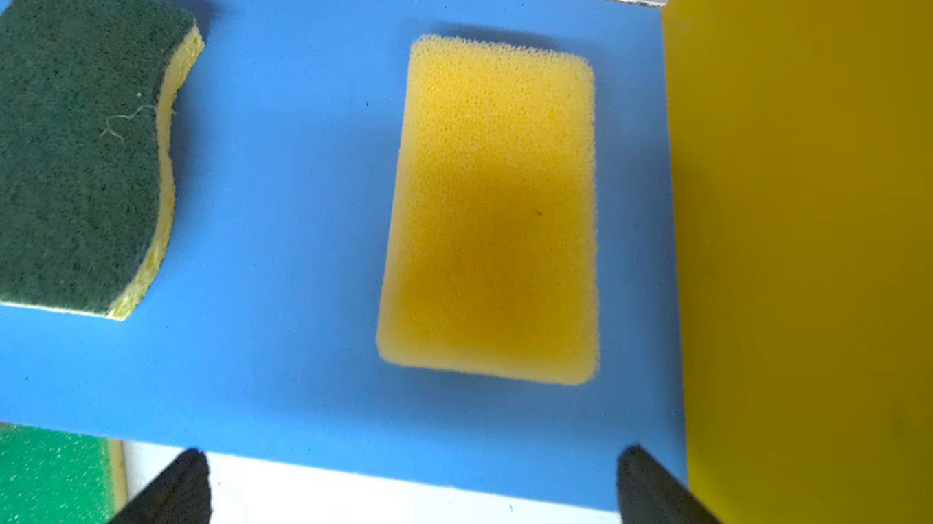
**If this picture were rotated 180 degrees, would the green sponge seen at (44, 228) end up to the left or right of the yellow rectangular foam sponge seen at (488, 288)?**
right

**Suppose this photo were printed on window glass so it reads correctly from indoors. Seen from indoors, is the green sponge seen at (44, 228) to the left or right of the yellow rectangular foam sponge seen at (488, 288)?**
left

